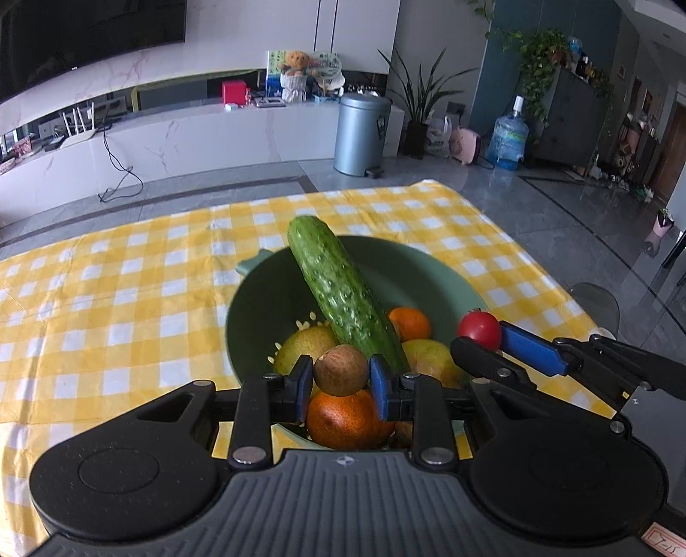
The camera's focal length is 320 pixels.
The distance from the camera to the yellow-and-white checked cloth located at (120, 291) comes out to 30.5 cm.
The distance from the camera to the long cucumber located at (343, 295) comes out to 21.0 cm.
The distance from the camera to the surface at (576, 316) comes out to 35.9 cm.
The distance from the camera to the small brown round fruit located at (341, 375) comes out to 14.2 cm.
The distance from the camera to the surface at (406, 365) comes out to 20.4 cm.
